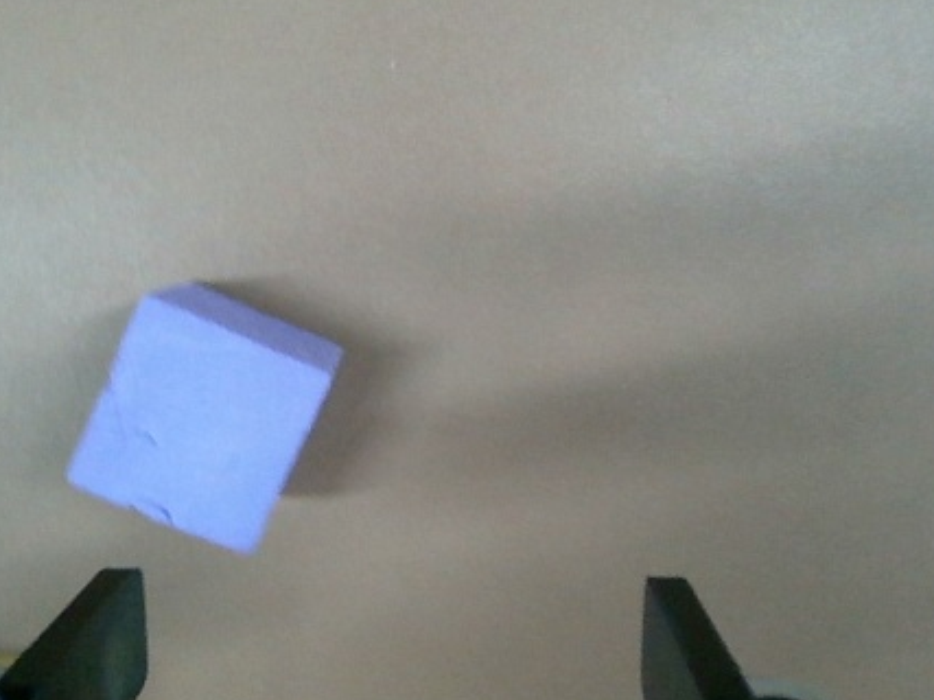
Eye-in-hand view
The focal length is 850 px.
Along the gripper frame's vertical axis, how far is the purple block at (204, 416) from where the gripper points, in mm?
It's 21 mm up in the gripper's frame.
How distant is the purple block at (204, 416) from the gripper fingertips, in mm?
106 mm away.
